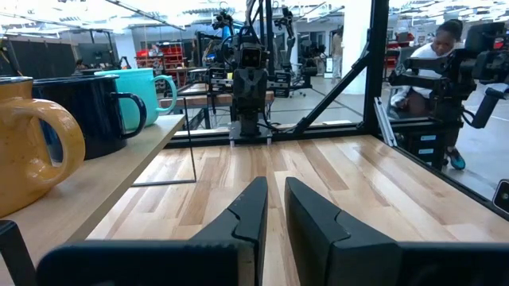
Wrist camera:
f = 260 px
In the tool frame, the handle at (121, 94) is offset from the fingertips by 18 cm to the left, 1 cm up and 22 cm forward.
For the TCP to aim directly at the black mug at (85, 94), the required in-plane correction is 20 cm to the left and 1 cm up.
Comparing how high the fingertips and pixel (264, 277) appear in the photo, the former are higher.
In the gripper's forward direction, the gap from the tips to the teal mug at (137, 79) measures 31 cm.
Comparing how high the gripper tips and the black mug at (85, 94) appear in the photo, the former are lower.
